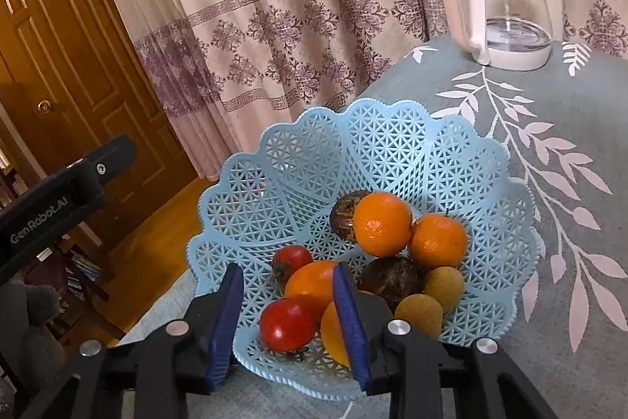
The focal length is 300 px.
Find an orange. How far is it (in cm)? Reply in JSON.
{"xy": [381, 217], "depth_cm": 16.0}
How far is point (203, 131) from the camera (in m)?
1.443
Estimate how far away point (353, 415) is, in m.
0.130
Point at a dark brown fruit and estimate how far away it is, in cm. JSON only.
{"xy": [340, 219], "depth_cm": 20.2}
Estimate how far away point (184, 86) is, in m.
1.290
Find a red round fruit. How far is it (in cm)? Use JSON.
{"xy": [286, 324], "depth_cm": 13.7}
